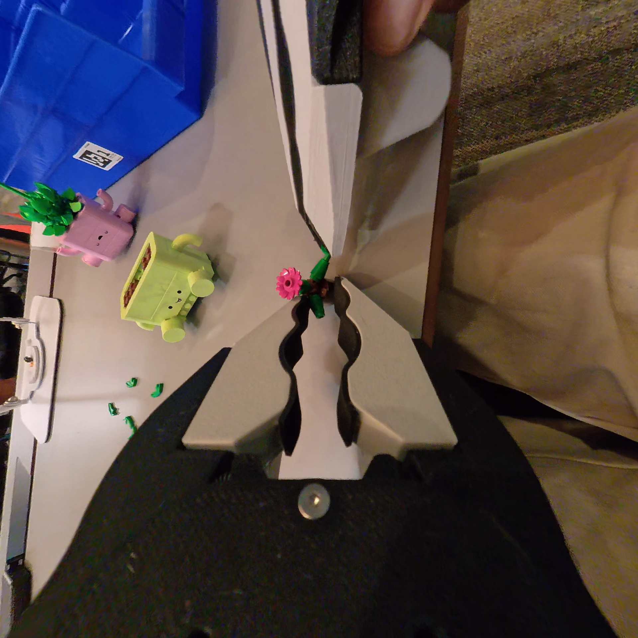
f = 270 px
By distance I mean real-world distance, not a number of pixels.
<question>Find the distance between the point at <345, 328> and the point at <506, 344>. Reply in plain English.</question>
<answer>The actual distance between the point at <345, 328> and the point at <506, 344> is close to 5.0 inches.</answer>
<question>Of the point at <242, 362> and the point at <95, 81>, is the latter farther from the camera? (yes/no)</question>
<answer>yes</answer>
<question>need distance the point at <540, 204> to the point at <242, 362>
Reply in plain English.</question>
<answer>The distance of the point at <540, 204> from the point at <242, 362> is about 7.1 inches.</answer>
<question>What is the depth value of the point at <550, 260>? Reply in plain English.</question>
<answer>The estimated depth of the point at <550, 260> from the camera is 5.7 inches.</answer>
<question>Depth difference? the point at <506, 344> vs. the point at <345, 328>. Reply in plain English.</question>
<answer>In this image, the point at <506, 344> is behind the point at <345, 328> by roughly 2.4 inches.</answer>
